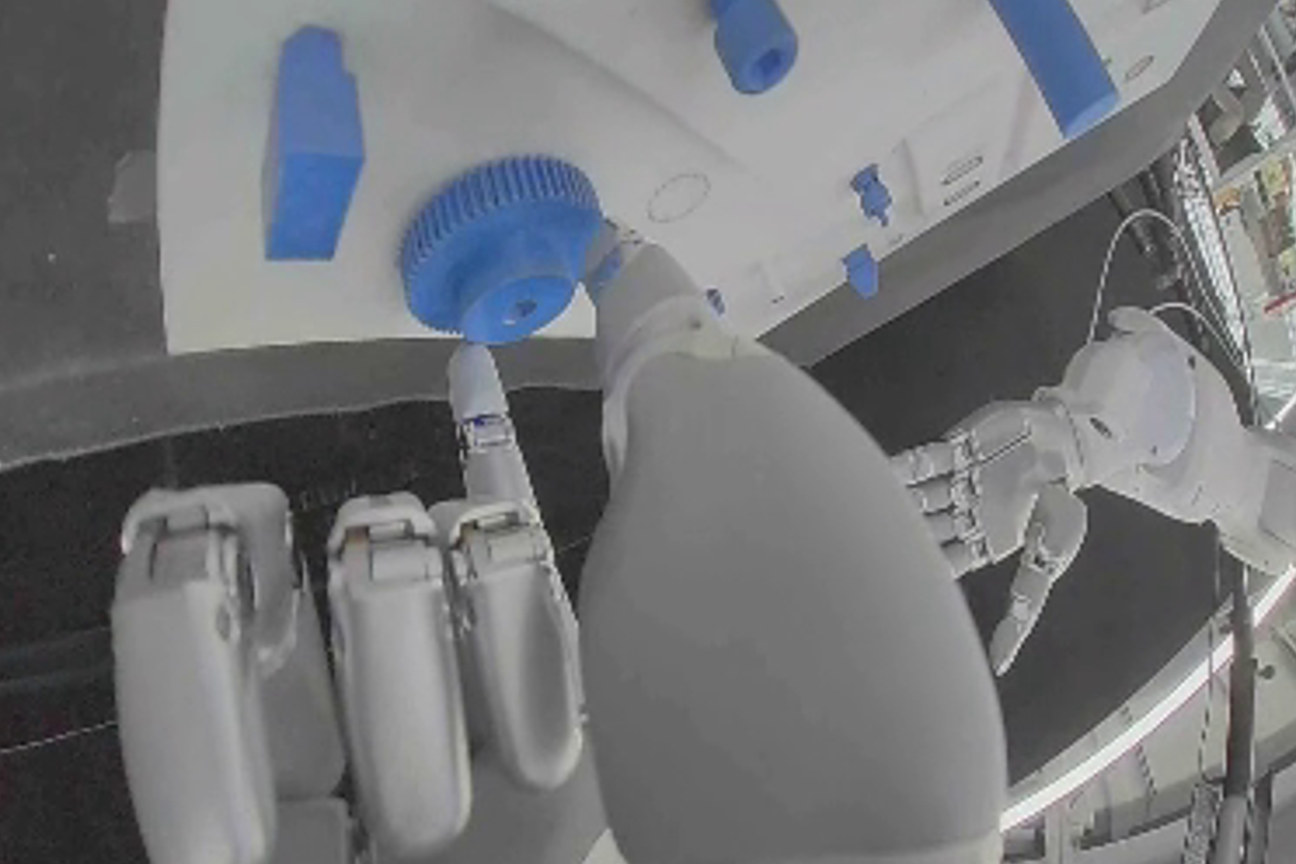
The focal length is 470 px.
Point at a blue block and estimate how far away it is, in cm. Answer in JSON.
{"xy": [315, 148], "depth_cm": 5.5}
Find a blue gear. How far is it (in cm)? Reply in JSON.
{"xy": [496, 252], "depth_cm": 11.4}
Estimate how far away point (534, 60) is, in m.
0.081
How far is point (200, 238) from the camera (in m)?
0.080
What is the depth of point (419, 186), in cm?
10.2
